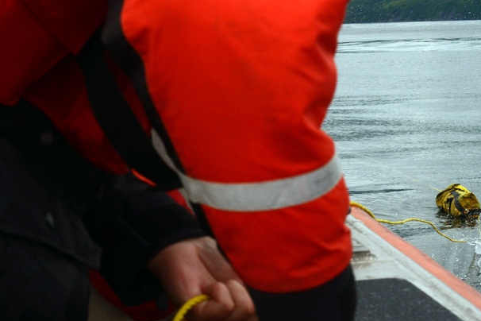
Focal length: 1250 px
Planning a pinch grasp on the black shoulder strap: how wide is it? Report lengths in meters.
0.04

